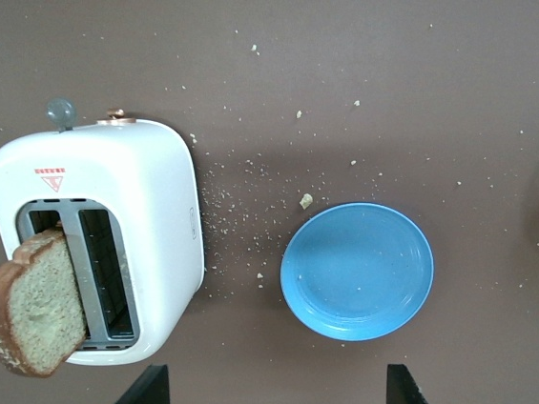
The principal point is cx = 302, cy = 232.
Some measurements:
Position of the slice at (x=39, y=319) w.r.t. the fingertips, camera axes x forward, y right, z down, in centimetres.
(12.8, -20.0, 0.7)
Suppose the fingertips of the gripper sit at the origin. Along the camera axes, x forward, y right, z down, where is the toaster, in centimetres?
(13.2, -14.2, -10.4)
